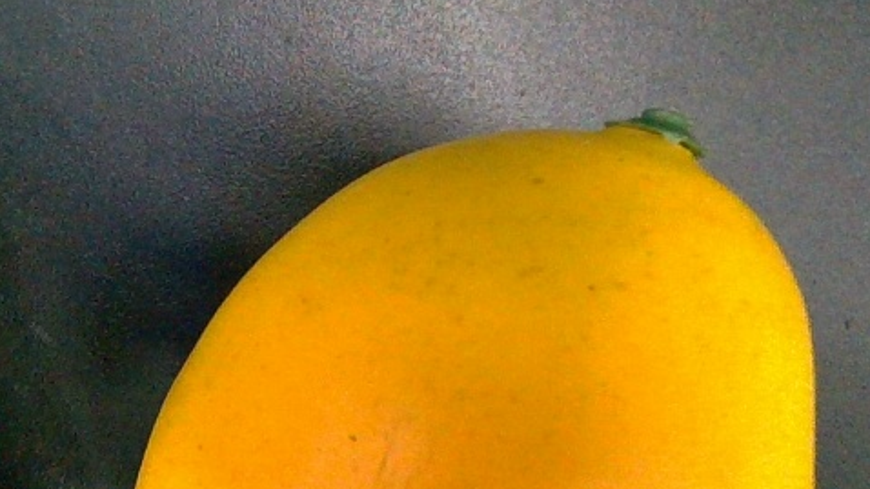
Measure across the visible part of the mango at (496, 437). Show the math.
True span ≈ 5.8 cm
Edges: (151, 437), (814, 437)
Span in pixels = 814 − 151 = 663 px
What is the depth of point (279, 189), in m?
0.094
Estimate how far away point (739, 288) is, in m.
0.058
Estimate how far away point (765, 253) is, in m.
0.062
